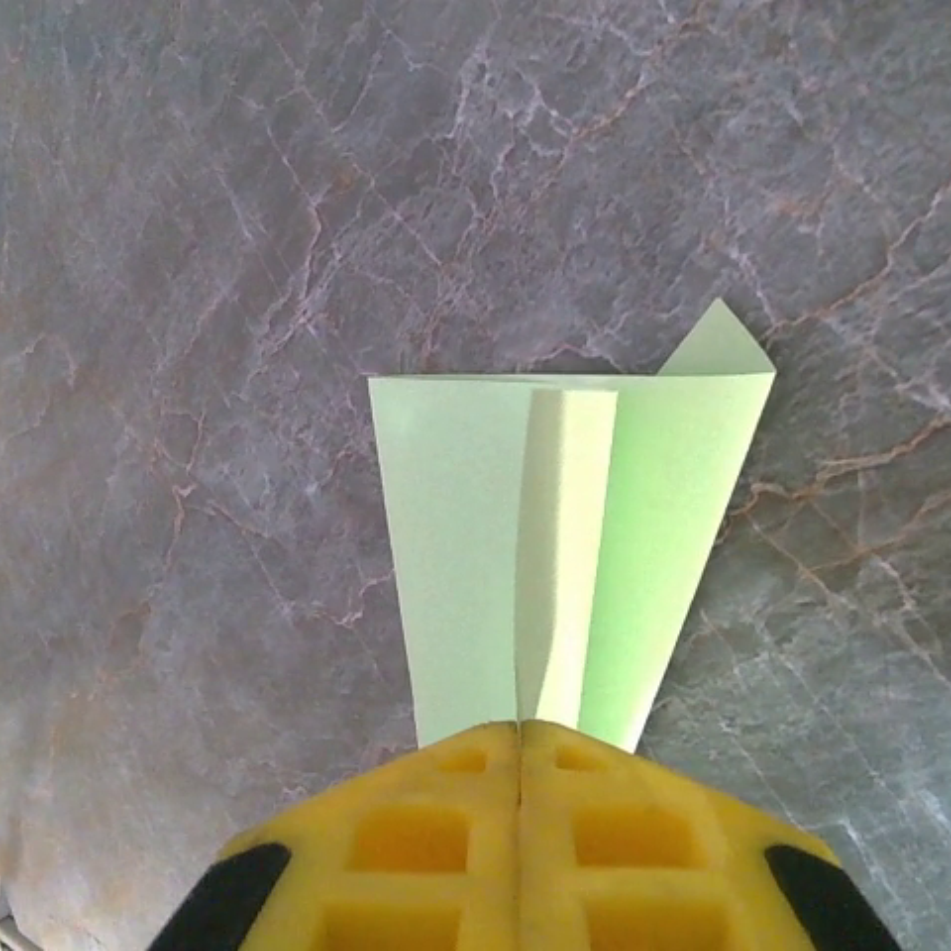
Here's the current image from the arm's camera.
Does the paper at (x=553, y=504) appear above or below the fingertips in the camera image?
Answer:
The paper at (x=553, y=504) appears above the fingertips in the camera image.
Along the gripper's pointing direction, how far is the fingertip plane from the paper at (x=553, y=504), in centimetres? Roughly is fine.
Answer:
Looks like 4 cm.
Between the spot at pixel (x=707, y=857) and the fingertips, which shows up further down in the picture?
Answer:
In the picture, the spot at pixel (x=707, y=857) appears further down.
